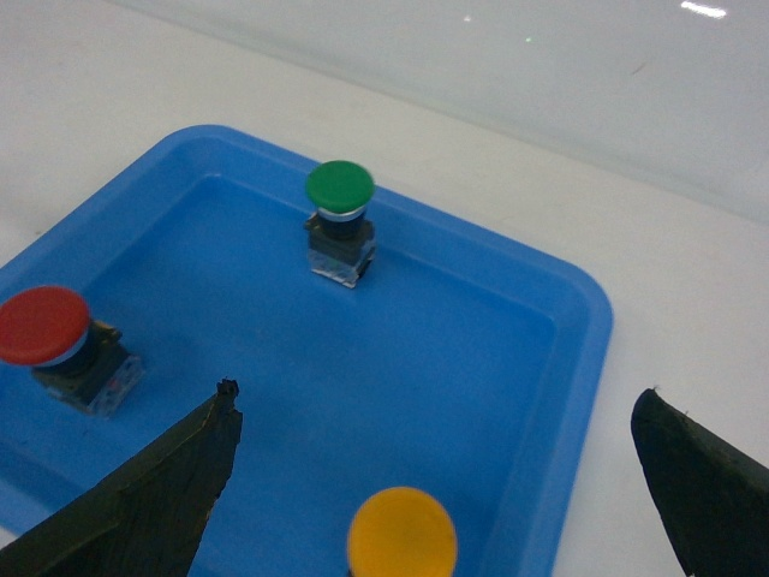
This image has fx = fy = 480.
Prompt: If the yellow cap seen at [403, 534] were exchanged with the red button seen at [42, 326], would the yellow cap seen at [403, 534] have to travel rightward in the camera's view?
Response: no

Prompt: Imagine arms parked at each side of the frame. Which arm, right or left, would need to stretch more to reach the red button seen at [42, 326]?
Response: right

